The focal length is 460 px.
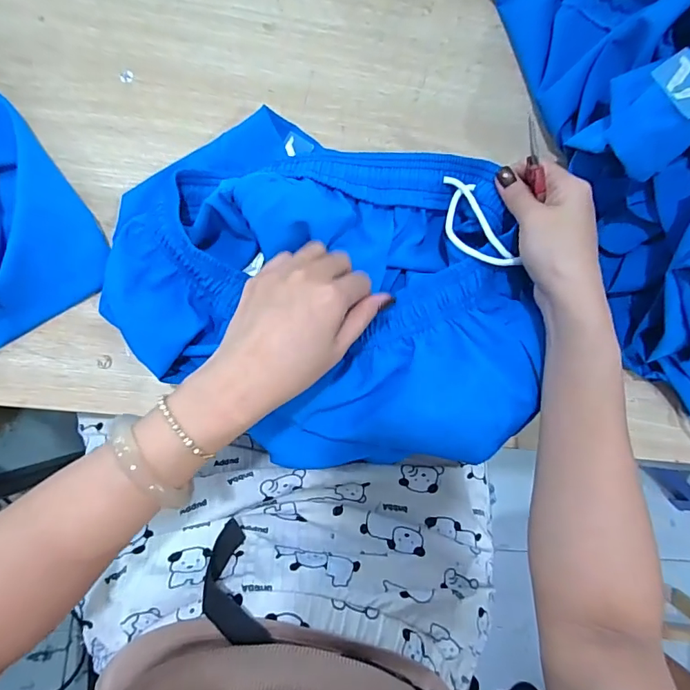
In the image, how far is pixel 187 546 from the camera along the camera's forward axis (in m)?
0.39

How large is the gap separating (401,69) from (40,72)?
329mm

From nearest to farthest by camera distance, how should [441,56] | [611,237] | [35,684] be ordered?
[611,237] → [441,56] → [35,684]

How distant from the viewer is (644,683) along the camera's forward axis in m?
0.27

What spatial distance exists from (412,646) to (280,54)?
0.53m

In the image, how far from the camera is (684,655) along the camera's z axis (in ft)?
4.09

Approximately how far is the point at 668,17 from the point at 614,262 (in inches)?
7.21

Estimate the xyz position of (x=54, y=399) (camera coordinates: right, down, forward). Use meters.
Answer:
(-0.243, 0.046, 0.388)

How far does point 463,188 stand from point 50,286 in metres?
0.35

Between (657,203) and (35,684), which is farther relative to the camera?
(35,684)

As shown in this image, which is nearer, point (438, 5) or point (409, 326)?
point (409, 326)

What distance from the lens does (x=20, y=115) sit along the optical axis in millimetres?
392

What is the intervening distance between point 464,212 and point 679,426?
291 mm

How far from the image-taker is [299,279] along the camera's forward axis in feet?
0.96

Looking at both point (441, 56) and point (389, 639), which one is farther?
point (441, 56)

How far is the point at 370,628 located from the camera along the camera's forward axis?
0.35 m

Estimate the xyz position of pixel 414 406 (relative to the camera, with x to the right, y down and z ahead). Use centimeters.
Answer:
(5.4, 4.7, 35.9)

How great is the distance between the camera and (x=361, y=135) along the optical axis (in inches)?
17.11

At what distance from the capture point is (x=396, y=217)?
1.291 feet

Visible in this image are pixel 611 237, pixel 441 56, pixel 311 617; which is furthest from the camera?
pixel 441 56

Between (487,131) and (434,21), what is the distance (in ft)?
0.40

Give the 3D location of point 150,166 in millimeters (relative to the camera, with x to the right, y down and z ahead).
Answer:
(-172, -158, 412)

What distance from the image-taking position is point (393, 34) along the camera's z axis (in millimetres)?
449
